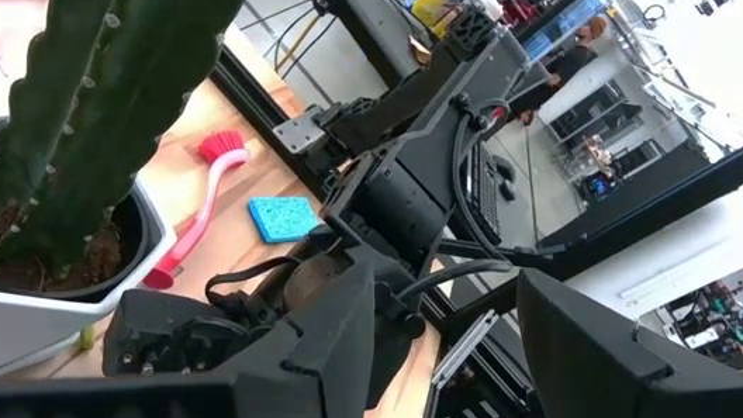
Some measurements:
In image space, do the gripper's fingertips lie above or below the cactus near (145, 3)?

below

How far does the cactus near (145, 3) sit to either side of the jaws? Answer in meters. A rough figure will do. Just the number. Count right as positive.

-0.11

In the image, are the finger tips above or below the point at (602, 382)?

above

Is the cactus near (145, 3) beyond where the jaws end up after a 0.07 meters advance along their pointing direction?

yes

